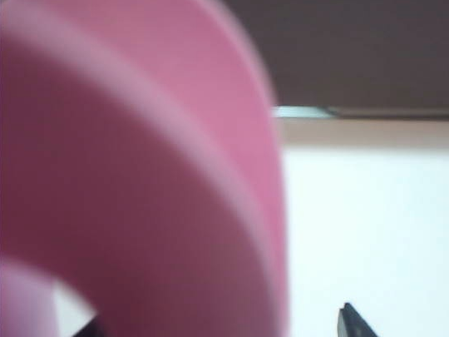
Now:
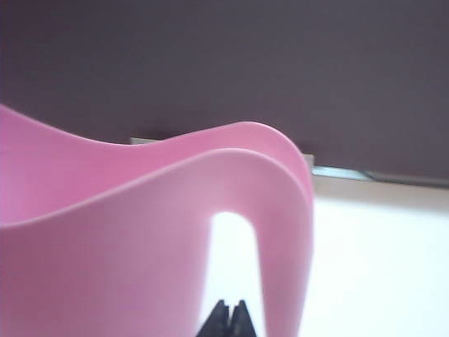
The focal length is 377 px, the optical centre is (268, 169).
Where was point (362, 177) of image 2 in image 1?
[325, 115]
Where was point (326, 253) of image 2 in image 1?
[301, 221]
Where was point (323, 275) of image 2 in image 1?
[303, 255]
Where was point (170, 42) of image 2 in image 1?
out of view
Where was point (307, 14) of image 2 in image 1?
out of view
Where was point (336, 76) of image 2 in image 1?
out of view
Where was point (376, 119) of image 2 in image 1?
[340, 39]
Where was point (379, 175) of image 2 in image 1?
[345, 110]
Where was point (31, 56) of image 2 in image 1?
out of view
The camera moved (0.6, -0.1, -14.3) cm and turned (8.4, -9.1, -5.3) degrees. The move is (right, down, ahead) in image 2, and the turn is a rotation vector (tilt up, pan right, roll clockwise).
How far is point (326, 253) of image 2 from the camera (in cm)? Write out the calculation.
Match in image 1: (301, 221)
Lens distortion: small
Corrected for the turn = (301, 221) rotated by (-8.4, 9.1, 5.3) degrees = (357, 287)
Parallax in y = 287 - 253 = 34 px
Pixels from centre = 287 - 169 = 118 px
Depth = (focal length * move down - pixels from centre * move ahead) / parallax = (377 * (-0.1) - 118 * (-14.3)) / 34 = (-37.7 - (-1687.4)) / 34 = 1649.7 / 34 = 48.5 cm
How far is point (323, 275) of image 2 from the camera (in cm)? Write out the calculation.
Match in image 1: (303, 255)
Lens distortion: small
Corrected for the turn = (303, 255) rotated by (-8.4, 9.1, 5.3) degrees = (357, 325)
Parallax in y = 325 - 275 = 50 px
Pixels from centre = 325 - 169 = 156 px
Depth = (focal length * move down - pixels from centre * move ahead) / parallax = (377 * (-0.1) - 156 * (-14.3)) / 50 = (-37.7 - (-2230.8)) / 50 = 2193.1 / 50 = 43.9 cm
